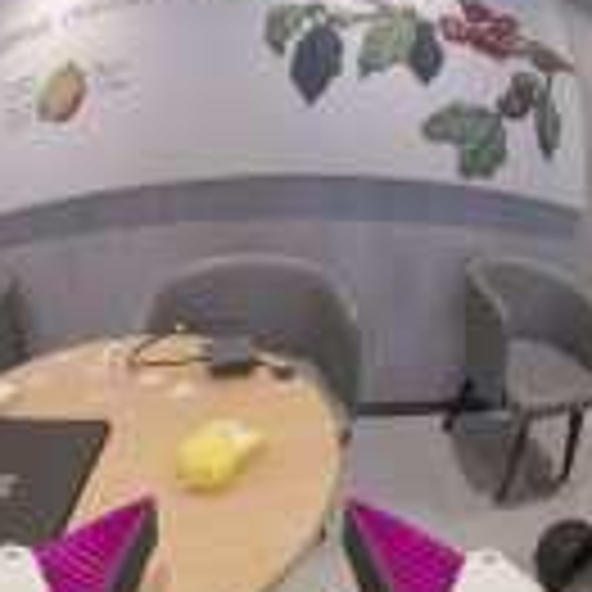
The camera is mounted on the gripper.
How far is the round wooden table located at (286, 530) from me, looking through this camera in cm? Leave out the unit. 27.4
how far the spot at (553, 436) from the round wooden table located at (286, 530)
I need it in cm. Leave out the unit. 179.5
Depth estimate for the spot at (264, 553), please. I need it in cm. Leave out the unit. 25.2
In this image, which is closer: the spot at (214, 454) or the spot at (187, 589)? spot at (187, 589)
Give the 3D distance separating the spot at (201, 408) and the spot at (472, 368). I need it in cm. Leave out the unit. 118.7
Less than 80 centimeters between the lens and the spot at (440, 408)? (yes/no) no
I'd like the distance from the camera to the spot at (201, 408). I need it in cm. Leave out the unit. 44.3
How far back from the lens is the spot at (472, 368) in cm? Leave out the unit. 134.2
